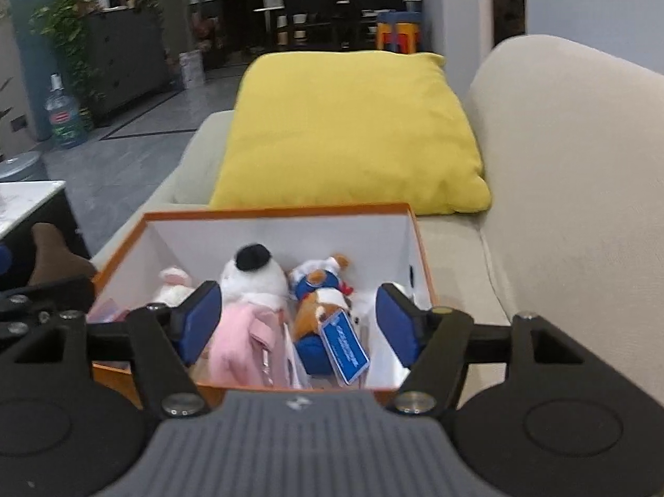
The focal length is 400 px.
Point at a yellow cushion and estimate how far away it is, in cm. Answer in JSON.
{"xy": [349, 126], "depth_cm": 60.8}
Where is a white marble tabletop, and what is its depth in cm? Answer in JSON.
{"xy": [17, 205], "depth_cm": 80.7}
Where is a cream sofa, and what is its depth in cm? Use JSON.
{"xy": [570, 210], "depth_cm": 33.0}
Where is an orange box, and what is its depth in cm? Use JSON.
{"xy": [275, 213], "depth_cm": 39.7}
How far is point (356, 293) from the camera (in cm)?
42.8
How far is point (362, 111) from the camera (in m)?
0.620
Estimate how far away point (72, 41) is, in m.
2.476
